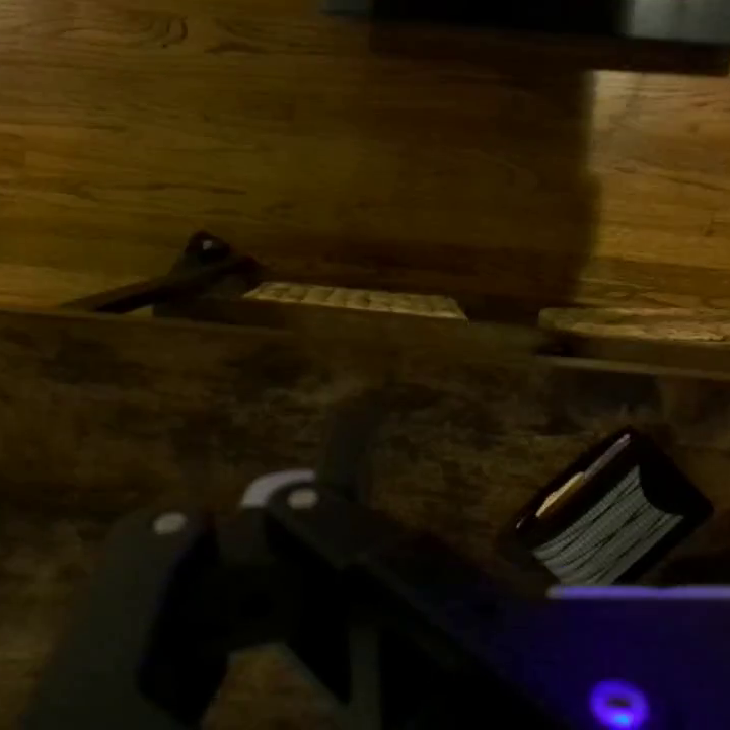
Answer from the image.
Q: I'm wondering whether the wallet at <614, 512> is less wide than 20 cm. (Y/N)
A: Y
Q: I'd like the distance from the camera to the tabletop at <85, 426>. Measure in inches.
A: 19.7 in
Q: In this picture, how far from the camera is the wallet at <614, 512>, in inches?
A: 19.6 in
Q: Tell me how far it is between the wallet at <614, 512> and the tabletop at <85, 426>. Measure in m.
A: 0.360 m
